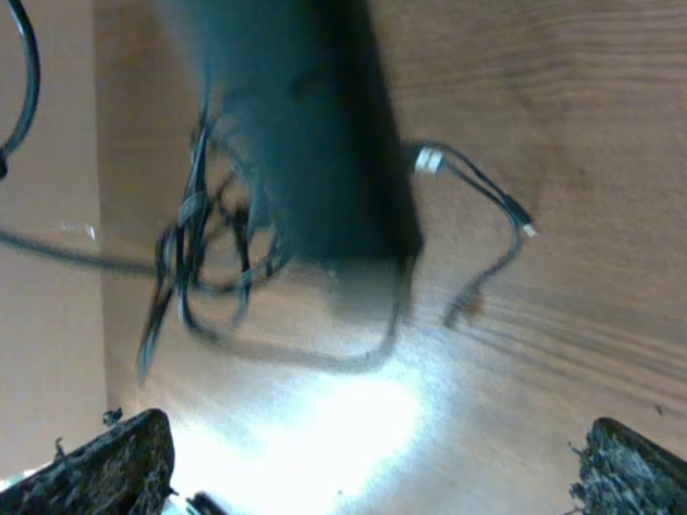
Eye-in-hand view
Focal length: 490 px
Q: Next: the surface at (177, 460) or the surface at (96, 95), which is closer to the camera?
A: surface at (177, 460)
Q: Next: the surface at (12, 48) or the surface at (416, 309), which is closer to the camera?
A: surface at (416, 309)
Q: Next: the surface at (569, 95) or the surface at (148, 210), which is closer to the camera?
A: surface at (569, 95)
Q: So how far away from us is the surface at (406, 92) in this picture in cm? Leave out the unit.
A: 35.8
